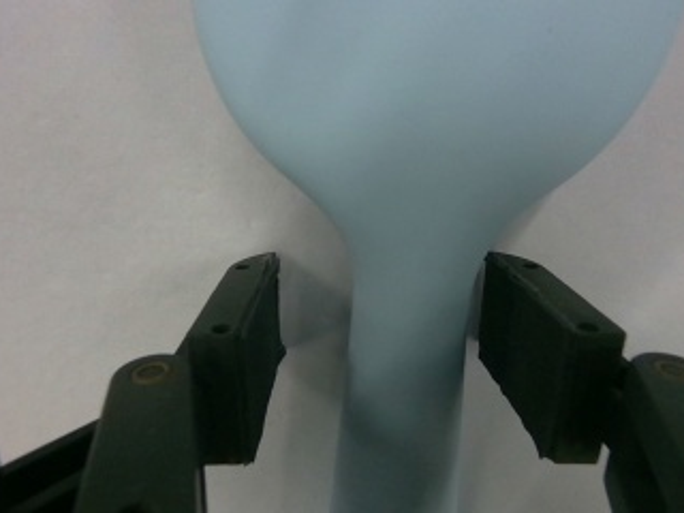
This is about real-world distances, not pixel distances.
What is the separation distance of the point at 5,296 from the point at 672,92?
15.4 cm

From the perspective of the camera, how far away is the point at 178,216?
10.2cm

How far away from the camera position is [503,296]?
0.08m

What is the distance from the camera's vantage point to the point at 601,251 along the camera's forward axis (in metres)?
0.10

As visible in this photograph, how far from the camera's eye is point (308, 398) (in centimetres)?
10.9

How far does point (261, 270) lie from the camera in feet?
0.28

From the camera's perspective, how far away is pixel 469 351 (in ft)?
0.32

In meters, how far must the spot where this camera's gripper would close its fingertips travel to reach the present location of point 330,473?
0.05

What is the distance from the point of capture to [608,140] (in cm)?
6.1

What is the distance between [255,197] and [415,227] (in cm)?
4.7

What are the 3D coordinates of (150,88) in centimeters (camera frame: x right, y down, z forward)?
(-4.0, -3.6, 9.7)

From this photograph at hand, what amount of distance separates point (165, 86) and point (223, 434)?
0.236ft

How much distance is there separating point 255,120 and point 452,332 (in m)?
0.04

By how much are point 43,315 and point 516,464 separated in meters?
0.12

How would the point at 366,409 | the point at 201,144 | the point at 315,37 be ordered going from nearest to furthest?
1. the point at 315,37
2. the point at 366,409
3. the point at 201,144

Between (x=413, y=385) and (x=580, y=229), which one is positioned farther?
(x=580, y=229)

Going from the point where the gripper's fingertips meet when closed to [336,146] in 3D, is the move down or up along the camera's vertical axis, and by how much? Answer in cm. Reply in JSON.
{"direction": "up", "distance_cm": 2.1}

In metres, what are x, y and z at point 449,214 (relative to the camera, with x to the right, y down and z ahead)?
(0.015, -0.006, 0.064)

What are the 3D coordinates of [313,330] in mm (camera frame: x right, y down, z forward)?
(-7, 17, 107)

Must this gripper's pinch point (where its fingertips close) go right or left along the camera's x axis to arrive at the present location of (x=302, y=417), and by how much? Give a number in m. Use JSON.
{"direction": "left", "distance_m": 0.020}

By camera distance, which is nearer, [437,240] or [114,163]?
[437,240]

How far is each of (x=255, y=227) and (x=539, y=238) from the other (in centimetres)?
6.3

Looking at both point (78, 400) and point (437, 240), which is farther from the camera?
point (78, 400)

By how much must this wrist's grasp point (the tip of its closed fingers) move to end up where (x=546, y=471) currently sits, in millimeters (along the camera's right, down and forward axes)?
(39, 46, 0)

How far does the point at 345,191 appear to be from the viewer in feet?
0.21

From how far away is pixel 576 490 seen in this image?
113 mm

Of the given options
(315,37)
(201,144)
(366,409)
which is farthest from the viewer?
(201,144)
